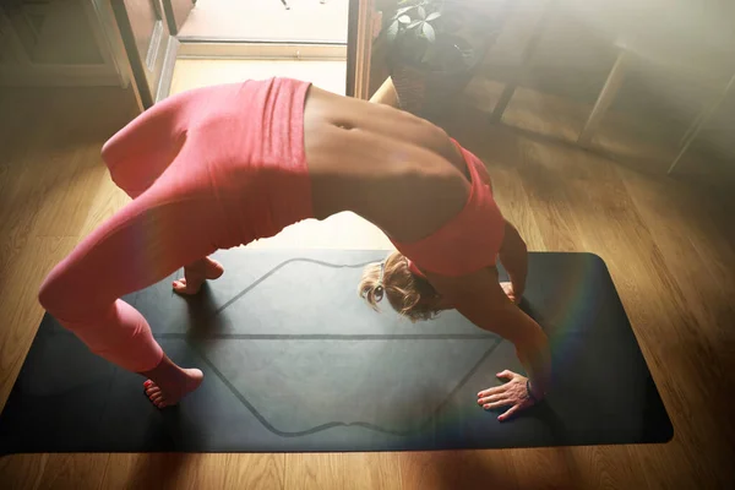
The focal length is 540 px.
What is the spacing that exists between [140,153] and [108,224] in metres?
0.27

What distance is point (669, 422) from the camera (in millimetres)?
1559

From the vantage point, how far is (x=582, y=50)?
2.55 metres

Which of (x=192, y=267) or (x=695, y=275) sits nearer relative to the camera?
(x=192, y=267)

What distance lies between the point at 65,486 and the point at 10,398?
0.31 meters

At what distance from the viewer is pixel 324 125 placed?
3.36 feet

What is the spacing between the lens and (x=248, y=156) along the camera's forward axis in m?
0.96

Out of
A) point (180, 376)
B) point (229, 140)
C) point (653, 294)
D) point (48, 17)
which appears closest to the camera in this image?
point (229, 140)

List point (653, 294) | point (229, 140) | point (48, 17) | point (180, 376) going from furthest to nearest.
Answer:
point (48, 17) > point (653, 294) > point (180, 376) > point (229, 140)

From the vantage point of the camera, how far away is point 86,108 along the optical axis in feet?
7.36

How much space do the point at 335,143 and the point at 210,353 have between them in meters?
0.86

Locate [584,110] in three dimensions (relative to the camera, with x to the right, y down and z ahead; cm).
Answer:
(101, -62, 248)

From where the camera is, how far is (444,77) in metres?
2.07

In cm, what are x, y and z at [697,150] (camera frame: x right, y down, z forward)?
(145, -42, 235)

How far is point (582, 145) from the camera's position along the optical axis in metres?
2.32

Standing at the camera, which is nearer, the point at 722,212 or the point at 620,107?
the point at 722,212

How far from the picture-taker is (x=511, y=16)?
249 centimetres

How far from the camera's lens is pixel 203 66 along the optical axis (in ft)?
8.32

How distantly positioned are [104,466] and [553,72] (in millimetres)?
2439

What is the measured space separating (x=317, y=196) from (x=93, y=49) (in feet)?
5.88

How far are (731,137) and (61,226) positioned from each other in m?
2.68

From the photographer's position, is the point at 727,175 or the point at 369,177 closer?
the point at 369,177

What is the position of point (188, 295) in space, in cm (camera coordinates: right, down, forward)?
(-57, 16, 170)
